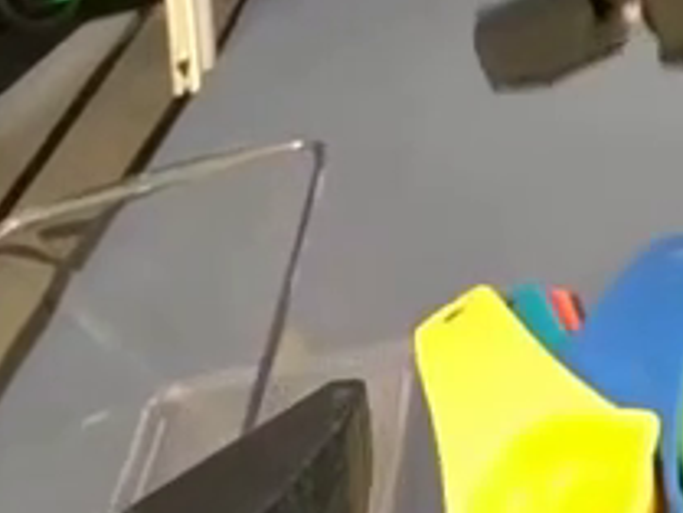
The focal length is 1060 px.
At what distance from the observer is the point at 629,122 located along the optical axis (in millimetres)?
457

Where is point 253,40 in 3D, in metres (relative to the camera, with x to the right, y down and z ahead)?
(-0.052, -0.137, 0.698)

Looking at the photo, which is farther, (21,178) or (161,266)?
(21,178)

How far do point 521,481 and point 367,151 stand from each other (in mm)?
303

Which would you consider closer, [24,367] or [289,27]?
[24,367]

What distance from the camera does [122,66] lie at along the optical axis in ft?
11.75

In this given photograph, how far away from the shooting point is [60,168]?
3234 mm

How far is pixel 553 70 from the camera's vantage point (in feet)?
0.84

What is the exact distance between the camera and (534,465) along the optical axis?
0.871 feet

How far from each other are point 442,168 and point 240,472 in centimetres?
42.6

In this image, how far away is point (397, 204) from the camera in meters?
0.50

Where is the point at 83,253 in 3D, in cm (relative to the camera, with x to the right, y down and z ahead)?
(-13.5, -0.2, 60.9)

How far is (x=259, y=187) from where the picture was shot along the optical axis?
572 mm

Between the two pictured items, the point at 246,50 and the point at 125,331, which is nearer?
the point at 125,331

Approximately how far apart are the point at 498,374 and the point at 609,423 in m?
0.04

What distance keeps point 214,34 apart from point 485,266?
1.087 ft

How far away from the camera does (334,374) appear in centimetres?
44.1

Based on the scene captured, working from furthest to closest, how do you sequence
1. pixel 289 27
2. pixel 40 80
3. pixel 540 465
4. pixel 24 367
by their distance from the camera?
pixel 40 80, pixel 289 27, pixel 24 367, pixel 540 465

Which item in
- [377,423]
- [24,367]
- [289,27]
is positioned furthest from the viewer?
[289,27]

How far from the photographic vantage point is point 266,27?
0.70 metres

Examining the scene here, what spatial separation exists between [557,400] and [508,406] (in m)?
0.01

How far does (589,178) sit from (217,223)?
20.8 centimetres

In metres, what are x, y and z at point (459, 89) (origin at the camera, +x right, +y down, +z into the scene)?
(0.061, -0.085, 0.543)
